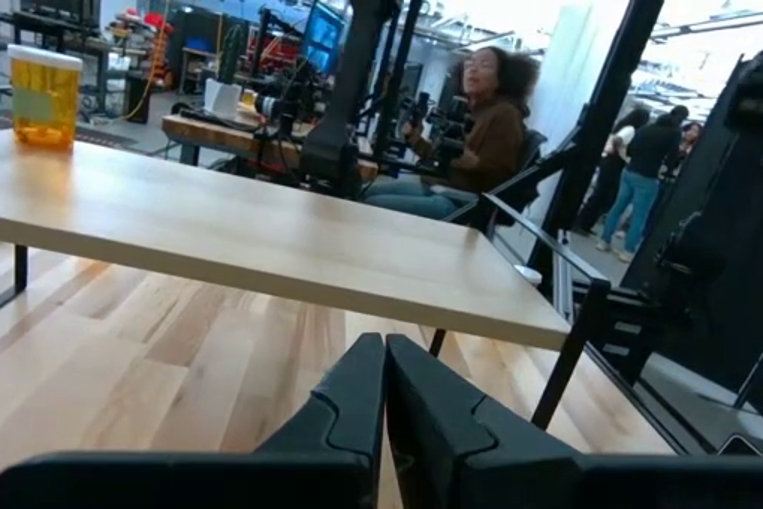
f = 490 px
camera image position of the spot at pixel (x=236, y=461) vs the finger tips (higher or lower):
lower
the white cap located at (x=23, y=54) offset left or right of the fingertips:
225 millimetres left
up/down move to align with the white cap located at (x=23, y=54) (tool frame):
83 millimetres up
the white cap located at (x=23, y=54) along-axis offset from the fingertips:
249 millimetres
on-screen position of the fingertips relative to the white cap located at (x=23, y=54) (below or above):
below
